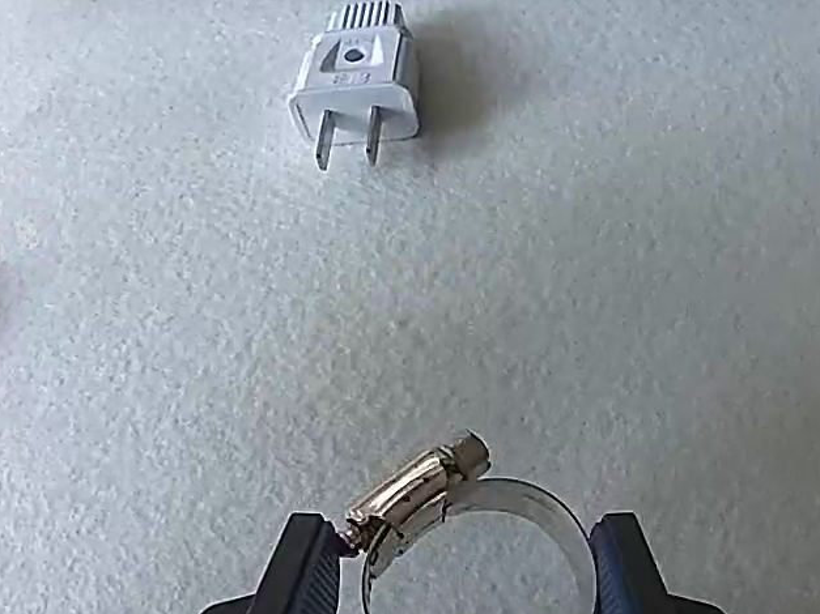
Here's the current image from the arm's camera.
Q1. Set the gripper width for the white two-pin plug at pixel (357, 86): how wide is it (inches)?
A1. 1.3 inches

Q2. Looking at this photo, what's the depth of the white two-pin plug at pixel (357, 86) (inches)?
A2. 7.7 inches

